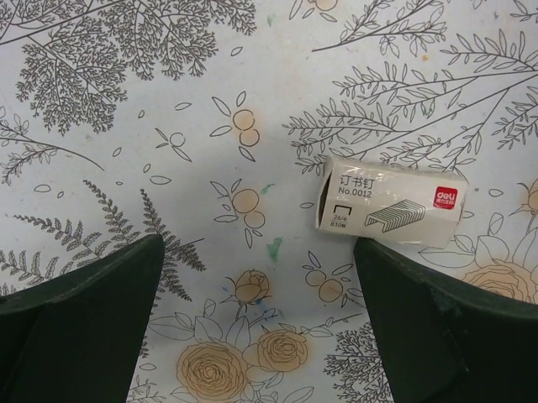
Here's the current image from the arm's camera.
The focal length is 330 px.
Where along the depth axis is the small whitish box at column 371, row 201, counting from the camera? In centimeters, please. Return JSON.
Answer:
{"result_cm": 13.0}
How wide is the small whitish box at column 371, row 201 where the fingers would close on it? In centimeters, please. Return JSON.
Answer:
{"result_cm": 3.0}
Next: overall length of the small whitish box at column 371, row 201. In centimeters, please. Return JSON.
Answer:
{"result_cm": 5.6}
